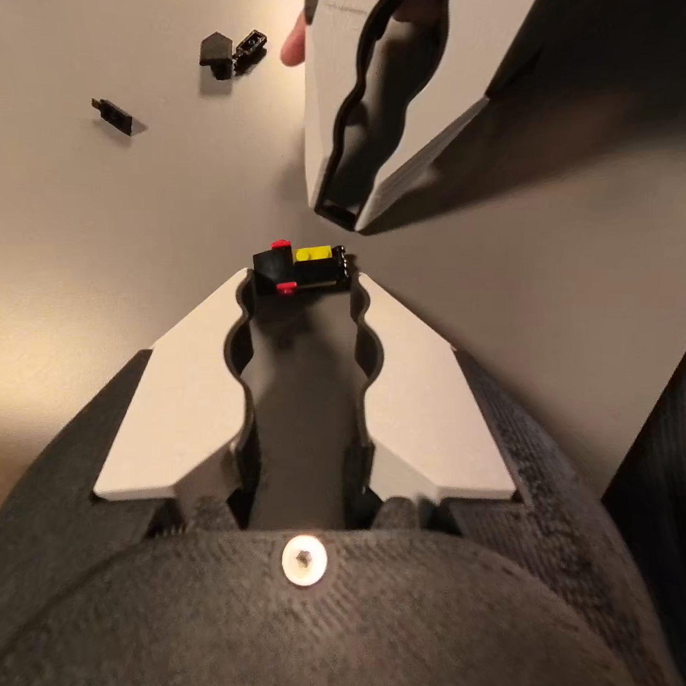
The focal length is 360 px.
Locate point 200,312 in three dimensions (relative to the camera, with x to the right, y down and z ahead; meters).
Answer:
(-0.044, -0.010, 0.105)

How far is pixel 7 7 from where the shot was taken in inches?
6.24

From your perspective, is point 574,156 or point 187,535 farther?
point 574,156

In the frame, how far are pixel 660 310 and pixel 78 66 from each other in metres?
0.294

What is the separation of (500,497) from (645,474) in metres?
0.205

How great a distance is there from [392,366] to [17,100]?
0.216m

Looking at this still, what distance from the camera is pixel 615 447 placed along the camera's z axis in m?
0.155

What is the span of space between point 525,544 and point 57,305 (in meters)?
0.169

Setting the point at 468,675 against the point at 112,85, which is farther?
the point at 112,85

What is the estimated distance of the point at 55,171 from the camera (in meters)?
0.146

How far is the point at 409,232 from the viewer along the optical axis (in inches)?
6.40

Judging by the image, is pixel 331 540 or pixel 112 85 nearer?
pixel 331 540

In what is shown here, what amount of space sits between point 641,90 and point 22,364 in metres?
0.317

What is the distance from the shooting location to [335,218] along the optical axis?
0.513ft

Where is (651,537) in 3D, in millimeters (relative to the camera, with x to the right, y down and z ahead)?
(159, 99, 217)

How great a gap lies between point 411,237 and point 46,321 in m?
0.157

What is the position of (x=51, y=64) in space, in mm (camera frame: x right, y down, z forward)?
(-146, -139, 156)

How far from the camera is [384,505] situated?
0.065m

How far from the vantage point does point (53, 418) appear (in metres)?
0.129

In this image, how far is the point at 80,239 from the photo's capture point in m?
0.142

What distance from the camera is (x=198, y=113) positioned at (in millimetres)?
161
